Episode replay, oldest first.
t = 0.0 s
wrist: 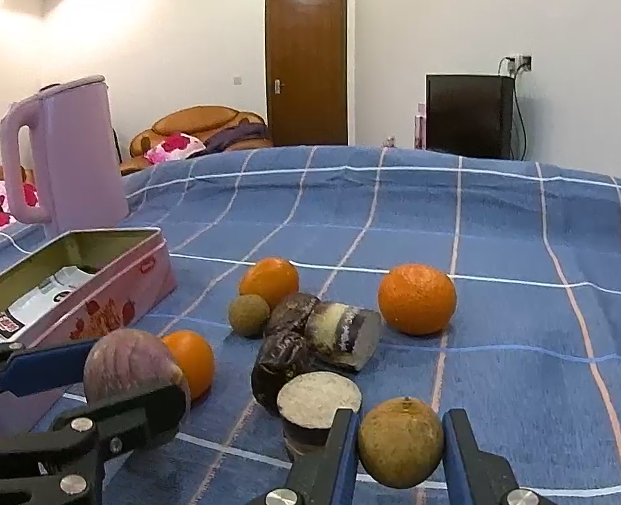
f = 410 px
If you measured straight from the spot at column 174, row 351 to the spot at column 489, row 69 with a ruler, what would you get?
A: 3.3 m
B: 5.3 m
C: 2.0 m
C: 2.0 m
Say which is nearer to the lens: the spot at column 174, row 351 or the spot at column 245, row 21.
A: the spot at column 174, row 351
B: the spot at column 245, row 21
A: the spot at column 174, row 351
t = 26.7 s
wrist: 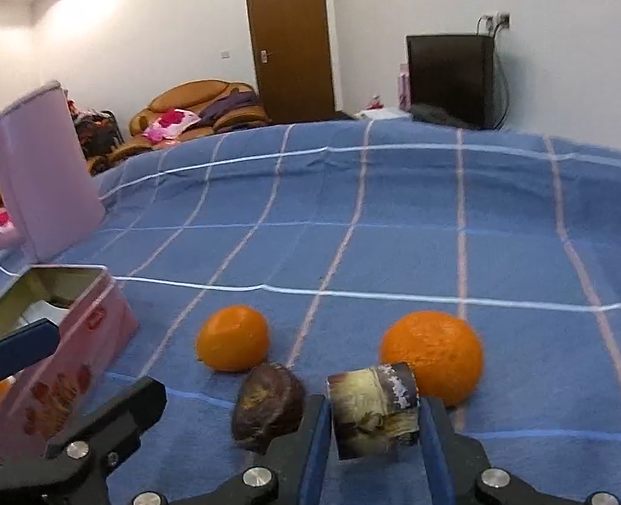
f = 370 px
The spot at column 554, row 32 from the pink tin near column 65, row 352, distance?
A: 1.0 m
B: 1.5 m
B: 1.5 m
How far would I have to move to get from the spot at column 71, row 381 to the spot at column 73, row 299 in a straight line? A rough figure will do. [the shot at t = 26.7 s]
0.1 m
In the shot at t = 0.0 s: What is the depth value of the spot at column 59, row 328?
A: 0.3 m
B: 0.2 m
B: 0.2 m
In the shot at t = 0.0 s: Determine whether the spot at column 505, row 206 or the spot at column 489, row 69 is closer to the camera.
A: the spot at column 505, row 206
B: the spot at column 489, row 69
A: the spot at column 505, row 206
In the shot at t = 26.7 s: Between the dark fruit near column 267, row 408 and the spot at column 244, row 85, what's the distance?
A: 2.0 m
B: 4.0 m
B: 4.0 m
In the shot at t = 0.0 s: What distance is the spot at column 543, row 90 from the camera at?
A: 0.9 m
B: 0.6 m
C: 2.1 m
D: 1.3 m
D: 1.3 m
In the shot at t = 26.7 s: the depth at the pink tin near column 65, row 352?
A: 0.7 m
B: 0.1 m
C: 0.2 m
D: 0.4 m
C: 0.2 m
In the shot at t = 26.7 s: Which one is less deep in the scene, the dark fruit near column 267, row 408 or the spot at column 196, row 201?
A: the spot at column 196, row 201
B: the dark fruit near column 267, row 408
B: the dark fruit near column 267, row 408
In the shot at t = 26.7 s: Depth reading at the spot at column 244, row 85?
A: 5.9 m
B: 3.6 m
B: 3.6 m
